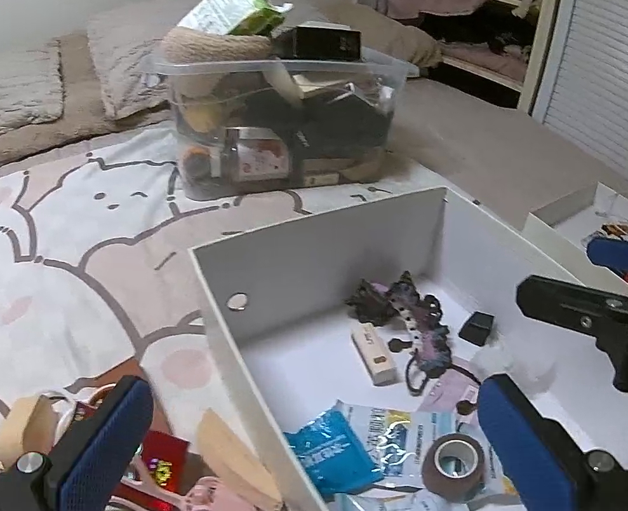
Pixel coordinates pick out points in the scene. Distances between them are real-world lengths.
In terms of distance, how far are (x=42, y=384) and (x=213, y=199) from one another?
357 millimetres

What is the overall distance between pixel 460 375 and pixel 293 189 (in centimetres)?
38.0

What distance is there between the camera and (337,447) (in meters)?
0.258

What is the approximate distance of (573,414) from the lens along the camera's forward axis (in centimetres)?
28.6

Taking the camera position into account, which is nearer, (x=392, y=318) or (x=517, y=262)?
(x=517, y=262)

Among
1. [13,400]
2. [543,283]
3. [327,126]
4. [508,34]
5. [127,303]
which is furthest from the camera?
[508,34]

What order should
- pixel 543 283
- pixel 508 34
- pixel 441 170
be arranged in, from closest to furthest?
pixel 543 283 → pixel 441 170 → pixel 508 34

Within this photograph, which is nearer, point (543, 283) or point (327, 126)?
point (543, 283)

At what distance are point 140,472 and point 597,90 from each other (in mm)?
1197

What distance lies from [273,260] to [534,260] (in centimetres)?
22.9

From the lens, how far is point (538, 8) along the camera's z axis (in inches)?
31.77

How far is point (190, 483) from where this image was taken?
0.233m

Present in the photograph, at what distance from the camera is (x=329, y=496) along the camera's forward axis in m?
0.232

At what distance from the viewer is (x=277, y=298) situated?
1.149 ft

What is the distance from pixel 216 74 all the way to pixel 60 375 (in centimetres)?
39.4

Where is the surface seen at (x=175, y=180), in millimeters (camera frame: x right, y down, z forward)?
(-221, -120, 590)

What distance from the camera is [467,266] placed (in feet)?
1.269

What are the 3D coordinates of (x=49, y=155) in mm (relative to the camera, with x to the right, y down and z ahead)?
(-549, -213, 659)

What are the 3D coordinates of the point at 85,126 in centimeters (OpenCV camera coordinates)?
(-49.0, -28.1, 70.3)

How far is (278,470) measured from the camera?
0.667 ft

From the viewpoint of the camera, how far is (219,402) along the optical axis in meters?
0.303

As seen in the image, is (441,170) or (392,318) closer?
(392,318)

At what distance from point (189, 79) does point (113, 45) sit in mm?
568
